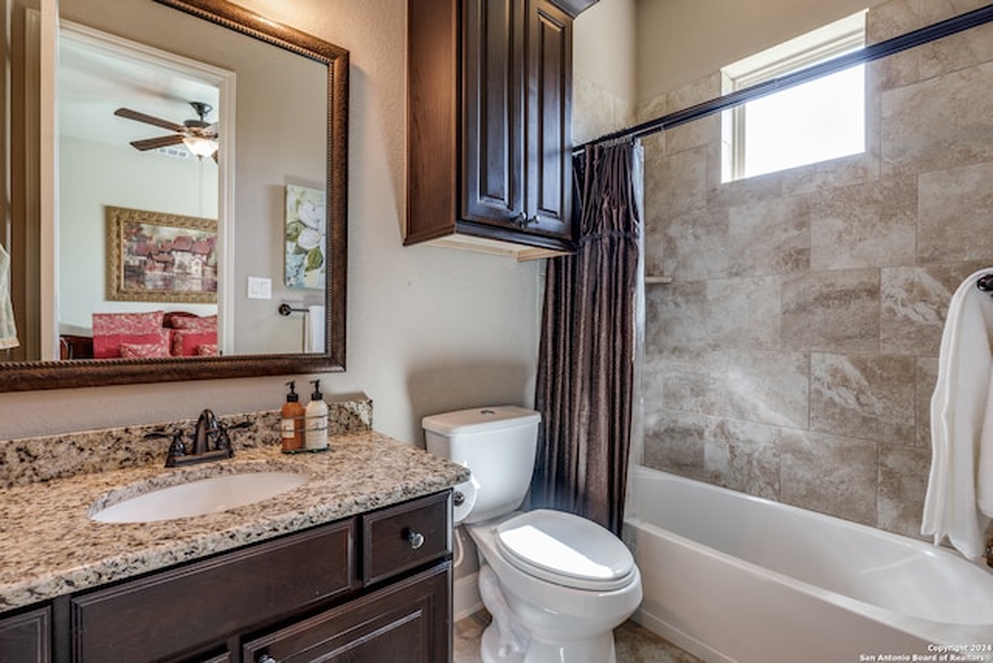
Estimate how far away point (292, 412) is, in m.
1.264
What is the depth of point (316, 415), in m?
1.277
